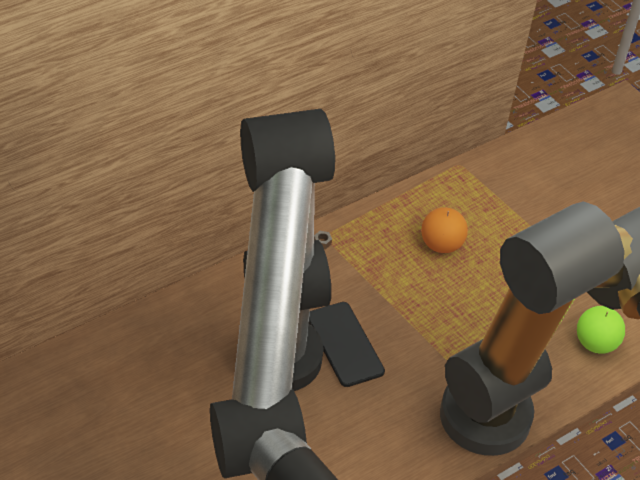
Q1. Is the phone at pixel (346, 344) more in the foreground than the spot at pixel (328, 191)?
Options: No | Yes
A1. Yes

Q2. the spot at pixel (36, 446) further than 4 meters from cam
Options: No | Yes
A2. No

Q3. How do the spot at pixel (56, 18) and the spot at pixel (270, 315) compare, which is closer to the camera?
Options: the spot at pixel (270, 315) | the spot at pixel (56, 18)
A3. the spot at pixel (270, 315)

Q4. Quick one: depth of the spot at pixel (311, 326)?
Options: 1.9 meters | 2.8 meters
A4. 1.9 meters

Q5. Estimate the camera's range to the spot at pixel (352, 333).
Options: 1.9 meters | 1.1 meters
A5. 1.9 meters

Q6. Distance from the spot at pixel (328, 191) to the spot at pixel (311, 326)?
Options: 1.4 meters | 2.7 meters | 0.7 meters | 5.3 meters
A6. 0.7 meters

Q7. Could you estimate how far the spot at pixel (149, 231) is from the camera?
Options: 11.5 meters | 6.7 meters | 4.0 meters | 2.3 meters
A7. 2.3 meters

